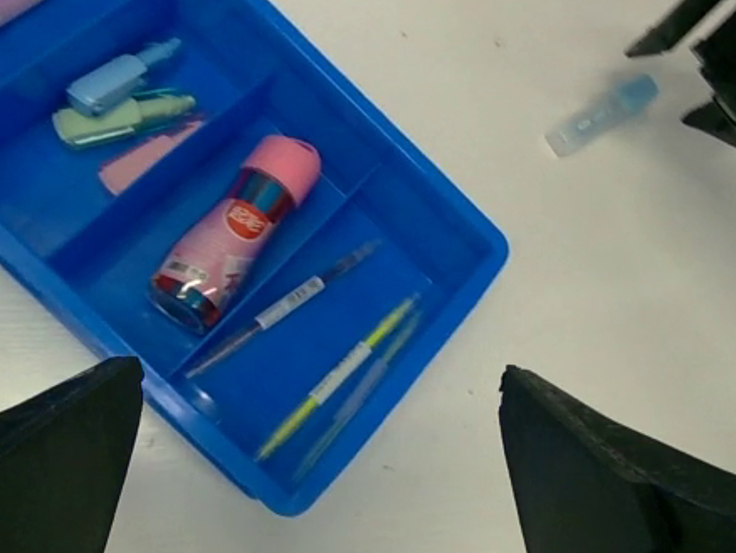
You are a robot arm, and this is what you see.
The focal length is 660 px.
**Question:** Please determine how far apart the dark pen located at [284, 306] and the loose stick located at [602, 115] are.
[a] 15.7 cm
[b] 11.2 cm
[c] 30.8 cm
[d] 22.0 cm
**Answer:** c

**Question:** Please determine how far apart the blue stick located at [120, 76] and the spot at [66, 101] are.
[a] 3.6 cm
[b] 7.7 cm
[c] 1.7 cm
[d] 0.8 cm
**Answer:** a

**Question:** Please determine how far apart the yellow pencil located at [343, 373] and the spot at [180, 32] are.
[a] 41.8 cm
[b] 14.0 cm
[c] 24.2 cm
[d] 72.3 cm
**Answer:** c

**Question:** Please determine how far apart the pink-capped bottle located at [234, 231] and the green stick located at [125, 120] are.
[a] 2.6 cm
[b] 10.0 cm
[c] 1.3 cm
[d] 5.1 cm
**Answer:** b

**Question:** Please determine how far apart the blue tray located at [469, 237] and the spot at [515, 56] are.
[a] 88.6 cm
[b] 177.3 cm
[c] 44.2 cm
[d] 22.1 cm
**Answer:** d

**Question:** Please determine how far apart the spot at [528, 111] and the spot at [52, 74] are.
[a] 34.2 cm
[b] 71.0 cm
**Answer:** a

